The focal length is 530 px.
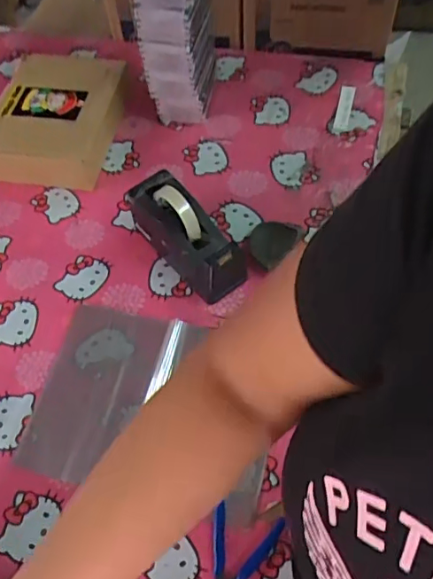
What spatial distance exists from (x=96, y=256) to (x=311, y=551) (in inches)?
25.59

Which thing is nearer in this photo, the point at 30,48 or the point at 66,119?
the point at 66,119

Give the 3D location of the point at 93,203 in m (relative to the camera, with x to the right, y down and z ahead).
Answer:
(-0.209, -0.145, 0.903)

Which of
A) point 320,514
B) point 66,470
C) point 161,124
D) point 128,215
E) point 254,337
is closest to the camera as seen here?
point 320,514

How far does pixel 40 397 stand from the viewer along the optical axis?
72.0cm

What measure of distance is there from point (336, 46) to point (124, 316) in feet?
2.355

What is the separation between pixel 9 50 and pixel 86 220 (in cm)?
45.1

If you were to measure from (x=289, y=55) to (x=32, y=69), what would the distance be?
1.616 feet

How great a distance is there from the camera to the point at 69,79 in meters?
0.965

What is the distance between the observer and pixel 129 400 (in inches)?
28.64

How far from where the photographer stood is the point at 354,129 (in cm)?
98.7

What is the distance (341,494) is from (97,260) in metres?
0.656

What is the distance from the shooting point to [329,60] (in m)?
1.052

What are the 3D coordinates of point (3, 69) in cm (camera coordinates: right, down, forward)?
(-43.1, -44.5, 107.7)

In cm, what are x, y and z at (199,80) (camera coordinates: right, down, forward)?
(-2.9, -35.4, 91.7)

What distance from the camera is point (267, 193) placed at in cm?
90.4

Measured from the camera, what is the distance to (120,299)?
809mm

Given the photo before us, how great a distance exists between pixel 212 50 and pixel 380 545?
3.236ft

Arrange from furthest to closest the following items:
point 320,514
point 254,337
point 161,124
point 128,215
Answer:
point 161,124 > point 128,215 > point 254,337 > point 320,514

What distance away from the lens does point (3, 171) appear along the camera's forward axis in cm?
92.5

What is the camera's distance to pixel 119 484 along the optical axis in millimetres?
347

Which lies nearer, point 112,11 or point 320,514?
point 320,514
